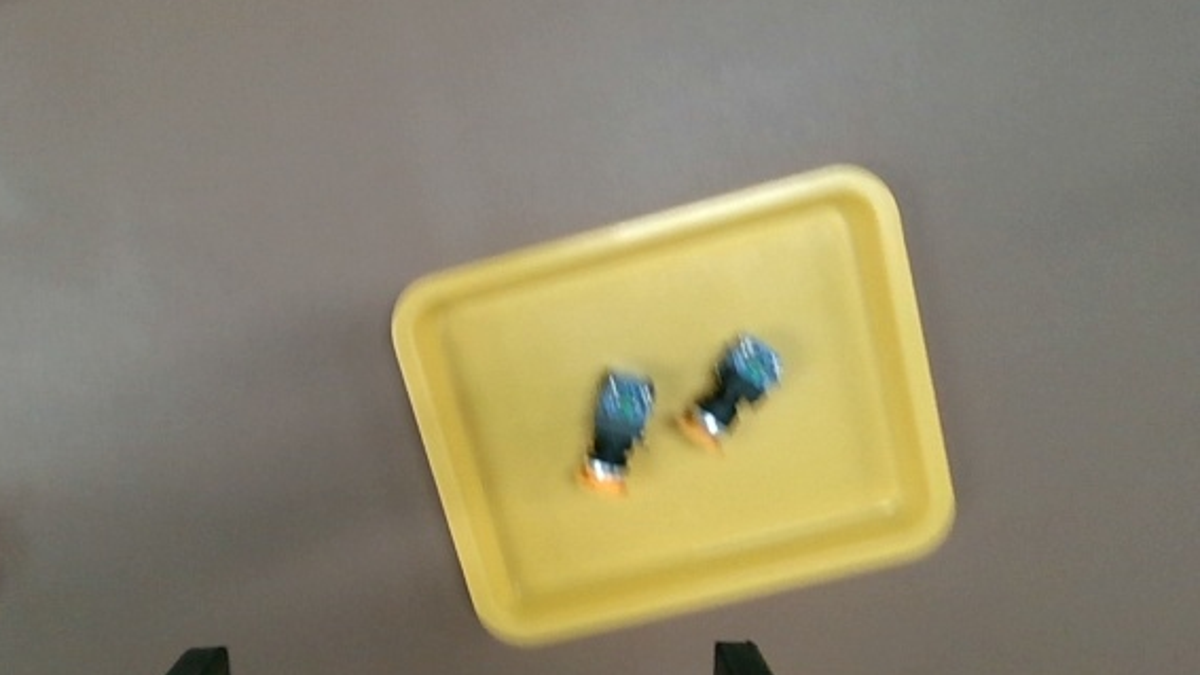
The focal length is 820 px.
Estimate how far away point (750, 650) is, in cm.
14.1
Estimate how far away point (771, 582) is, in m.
0.557
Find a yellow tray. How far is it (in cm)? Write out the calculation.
Position in the image: (826, 485)
Edges: (433, 472), (924, 349)
Size in pixels = sqrt((924 - 433)^2 + (472 - 349)^2) = 506 px
True size ≈ 33.4 cm
Distance = focal length * true size / size in pixels = 820 * 33.4 / 506 = 54.1 cm
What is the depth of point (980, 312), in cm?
54.2
